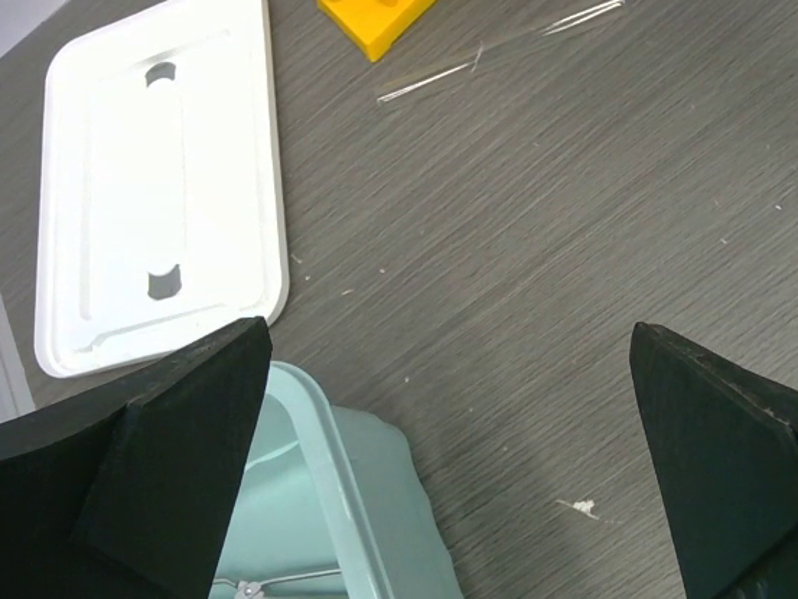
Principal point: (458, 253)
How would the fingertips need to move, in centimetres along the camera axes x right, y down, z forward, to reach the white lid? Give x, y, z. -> (-21.6, -1.2, 31.2)
